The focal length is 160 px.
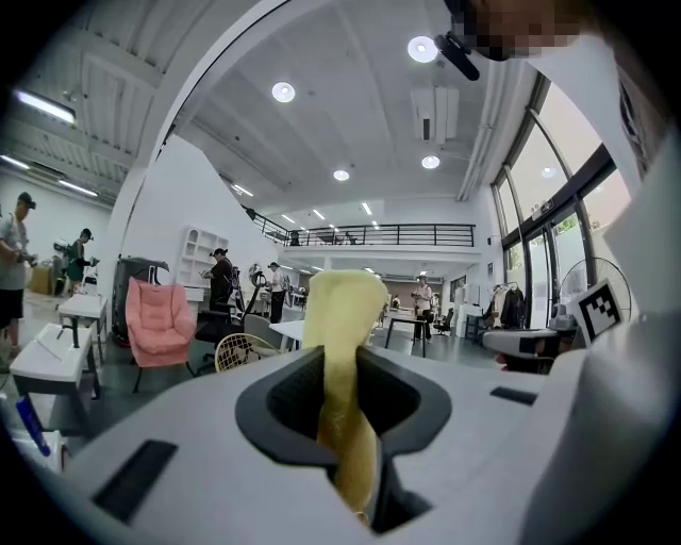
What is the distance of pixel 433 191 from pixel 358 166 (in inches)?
119.72

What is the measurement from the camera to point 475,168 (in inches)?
127.05

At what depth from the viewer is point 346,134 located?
4.330 m

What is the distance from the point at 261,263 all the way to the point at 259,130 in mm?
4570

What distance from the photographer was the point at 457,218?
482.1 cm

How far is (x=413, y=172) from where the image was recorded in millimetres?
5297

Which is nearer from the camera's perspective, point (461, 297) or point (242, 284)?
point (242, 284)

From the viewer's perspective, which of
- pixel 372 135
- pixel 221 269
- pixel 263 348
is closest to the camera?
pixel 263 348

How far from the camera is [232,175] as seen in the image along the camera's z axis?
19.361 feet

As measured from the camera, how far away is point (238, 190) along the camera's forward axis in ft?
22.225

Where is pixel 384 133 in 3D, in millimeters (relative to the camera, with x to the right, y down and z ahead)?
(1426, -4277, 4061)

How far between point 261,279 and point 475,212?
21.625 ft

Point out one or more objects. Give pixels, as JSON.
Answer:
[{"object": "chair", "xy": [236, 351]}]

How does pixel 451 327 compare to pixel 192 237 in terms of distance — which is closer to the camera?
pixel 192 237

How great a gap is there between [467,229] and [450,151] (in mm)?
2629

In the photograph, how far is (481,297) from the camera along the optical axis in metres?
3.900

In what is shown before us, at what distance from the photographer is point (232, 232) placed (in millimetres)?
3351

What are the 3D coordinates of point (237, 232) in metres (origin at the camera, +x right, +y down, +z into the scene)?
(-2.505, -0.885, 3.497)
